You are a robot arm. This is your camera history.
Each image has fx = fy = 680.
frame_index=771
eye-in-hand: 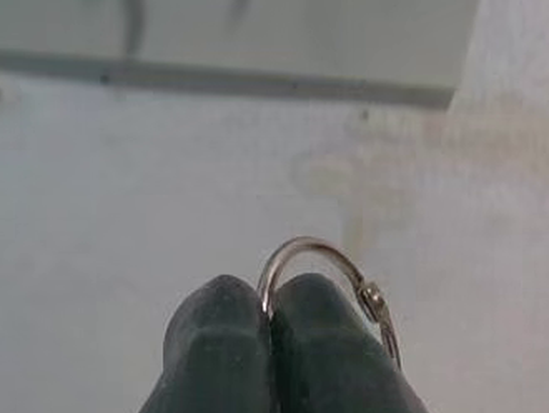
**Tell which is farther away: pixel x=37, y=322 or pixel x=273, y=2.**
Pixel x=37, y=322.

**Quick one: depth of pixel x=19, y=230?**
Approximately 9.9 inches.

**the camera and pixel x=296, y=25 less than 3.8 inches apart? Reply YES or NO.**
NO.

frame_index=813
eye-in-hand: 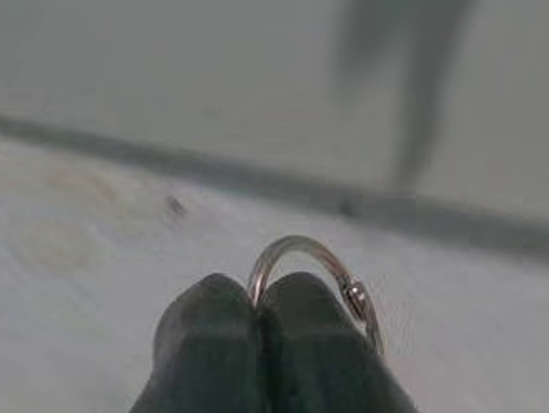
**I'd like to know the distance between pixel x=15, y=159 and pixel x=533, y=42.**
Approximately 5.9 inches.

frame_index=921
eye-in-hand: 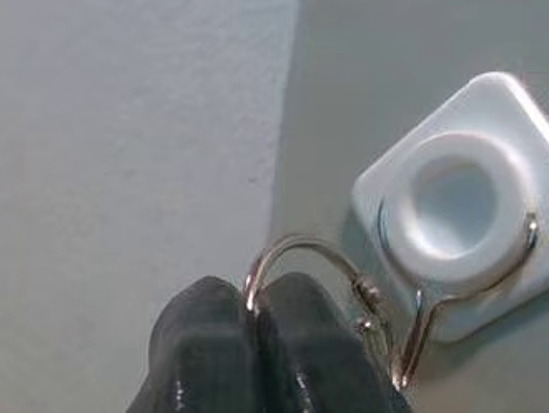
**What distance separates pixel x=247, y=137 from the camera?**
Approximately 6.4 inches.

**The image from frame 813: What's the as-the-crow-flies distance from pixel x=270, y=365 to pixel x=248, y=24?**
Approximately 4.3 inches.

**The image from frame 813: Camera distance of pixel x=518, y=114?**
Approximately 6.0 inches.

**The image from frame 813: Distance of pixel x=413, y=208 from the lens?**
Approximately 6.7 inches.

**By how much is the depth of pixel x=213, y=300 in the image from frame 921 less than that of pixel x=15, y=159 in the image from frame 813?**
4.8 inches.

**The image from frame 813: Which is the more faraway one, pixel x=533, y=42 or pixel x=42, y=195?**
Pixel x=42, y=195.

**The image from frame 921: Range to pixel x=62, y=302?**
Approximately 8.6 inches.

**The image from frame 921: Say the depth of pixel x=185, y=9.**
Approximately 7.2 inches.

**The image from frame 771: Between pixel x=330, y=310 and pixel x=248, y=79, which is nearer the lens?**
Pixel x=330, y=310.

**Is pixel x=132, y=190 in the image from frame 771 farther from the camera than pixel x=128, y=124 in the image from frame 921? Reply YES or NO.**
YES.

